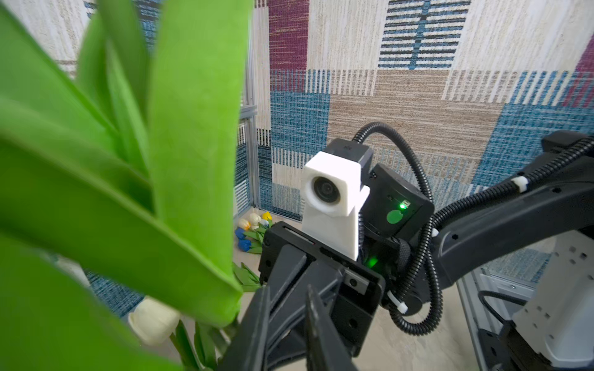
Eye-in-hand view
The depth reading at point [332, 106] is 644 mm.
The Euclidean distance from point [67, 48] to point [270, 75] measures 491 mm.
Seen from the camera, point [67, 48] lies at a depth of 336 mm.
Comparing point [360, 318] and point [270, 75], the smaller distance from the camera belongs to point [360, 318].
